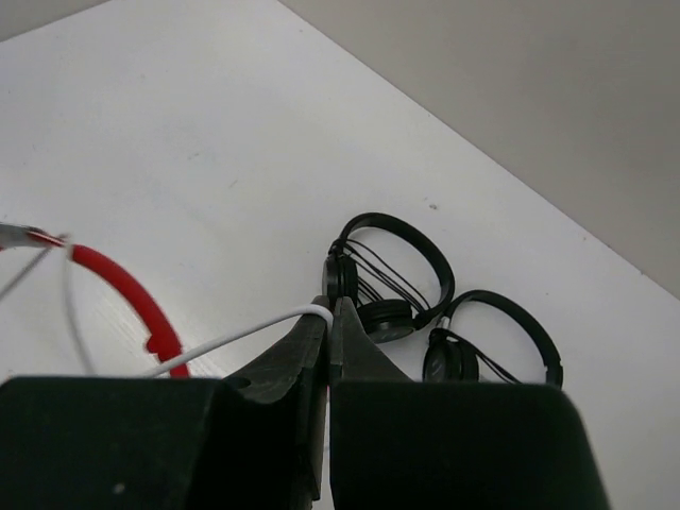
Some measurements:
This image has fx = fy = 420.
Of the two, the black pairs at (385, 316) and pixel (573, 339), the one nearest the camera is the black pairs at (385, 316).
The 3D distance between pixel (651, 189) and the black pairs at (385, 316) comes to 0.377 meters.
With pixel (49, 366) set to zero depth, pixel (618, 236) sits at 0.192 meters.
Pixel (651, 189) appears at a camera distance of 0.507 meters.
In camera coordinates, pixel (121, 132) has a depth of 0.519 meters.
Relative to the camera, pixel (296, 185) sits at a depth of 0.538 meters.
The distance from the camera to pixel (530, 319) is 0.498 meters.
